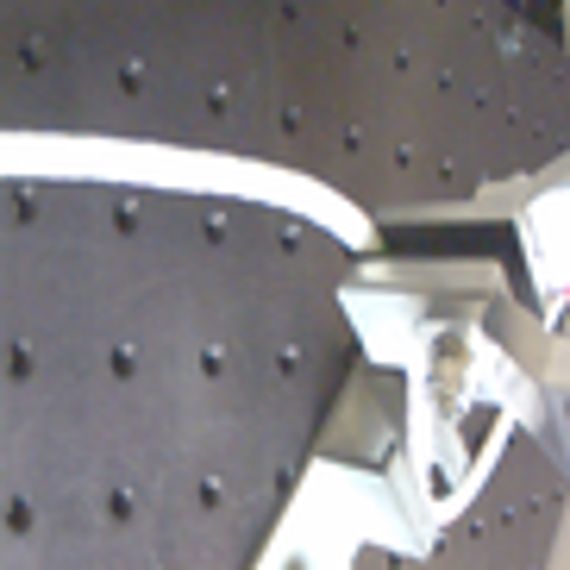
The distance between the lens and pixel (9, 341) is 12.8 cm.
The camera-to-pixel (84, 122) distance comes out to 14.0 cm.
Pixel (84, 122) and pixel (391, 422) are 10.3 cm apart.
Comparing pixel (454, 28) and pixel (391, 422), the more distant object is pixel (454, 28).
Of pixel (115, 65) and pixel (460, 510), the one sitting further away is pixel (460, 510).
